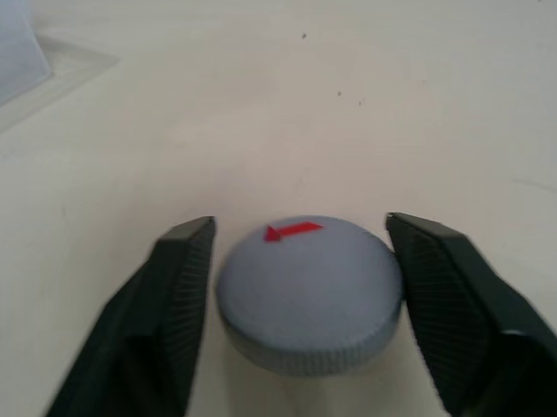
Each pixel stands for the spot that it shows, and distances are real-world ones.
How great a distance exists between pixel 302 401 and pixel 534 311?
0.179 ft

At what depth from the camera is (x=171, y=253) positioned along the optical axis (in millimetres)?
70

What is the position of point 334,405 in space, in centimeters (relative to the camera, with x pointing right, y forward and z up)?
(1.3, 8.6, -4.8)

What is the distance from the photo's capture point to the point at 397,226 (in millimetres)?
94

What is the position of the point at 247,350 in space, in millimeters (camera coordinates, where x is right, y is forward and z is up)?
(-6, 75, -30)

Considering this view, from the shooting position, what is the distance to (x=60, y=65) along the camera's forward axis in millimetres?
220

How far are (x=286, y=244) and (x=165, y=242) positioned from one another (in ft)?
0.099

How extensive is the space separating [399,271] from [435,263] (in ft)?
0.055

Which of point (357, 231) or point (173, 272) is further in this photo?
point (357, 231)

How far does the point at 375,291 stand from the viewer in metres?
0.079

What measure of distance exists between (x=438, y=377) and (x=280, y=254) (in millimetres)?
42

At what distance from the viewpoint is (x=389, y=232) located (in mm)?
99

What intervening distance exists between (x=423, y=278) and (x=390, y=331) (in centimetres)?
1.4

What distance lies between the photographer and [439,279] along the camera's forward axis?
0.232ft

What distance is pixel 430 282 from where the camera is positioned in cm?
7.5

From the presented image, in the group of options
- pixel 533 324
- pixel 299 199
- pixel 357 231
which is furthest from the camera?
pixel 299 199

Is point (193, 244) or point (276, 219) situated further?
point (276, 219)

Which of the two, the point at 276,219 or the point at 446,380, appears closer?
the point at 446,380

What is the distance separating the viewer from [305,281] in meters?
0.080

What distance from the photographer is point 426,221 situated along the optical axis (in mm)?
89

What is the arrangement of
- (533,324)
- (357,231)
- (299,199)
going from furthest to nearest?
(299,199)
(357,231)
(533,324)

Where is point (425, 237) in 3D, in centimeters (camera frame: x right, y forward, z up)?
(3.2, 7.8, -0.6)
